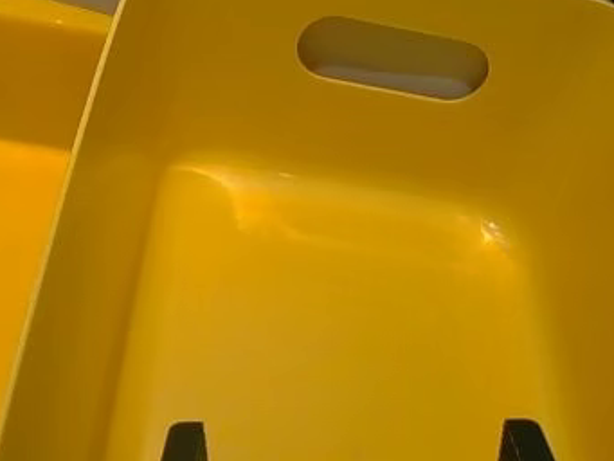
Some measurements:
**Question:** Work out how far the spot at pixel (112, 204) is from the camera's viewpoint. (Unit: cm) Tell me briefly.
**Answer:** In this image, the depth of the spot at pixel (112, 204) is roughly 21.5 cm.

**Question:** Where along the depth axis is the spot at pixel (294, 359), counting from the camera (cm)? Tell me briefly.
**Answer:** The distance from the camera to the spot at pixel (294, 359) is 28.8 cm.

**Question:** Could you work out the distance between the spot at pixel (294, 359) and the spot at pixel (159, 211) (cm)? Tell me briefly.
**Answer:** distance from the spot at pixel (294, 359) to the spot at pixel (159, 211) is roughly 8.9 cm

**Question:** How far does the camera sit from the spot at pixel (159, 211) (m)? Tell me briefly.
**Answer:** The spot at pixel (159, 211) has a depth from the camera of 0.314 m.

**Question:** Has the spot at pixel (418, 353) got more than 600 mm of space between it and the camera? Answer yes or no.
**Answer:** No

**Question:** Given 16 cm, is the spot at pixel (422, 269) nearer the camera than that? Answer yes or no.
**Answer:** No

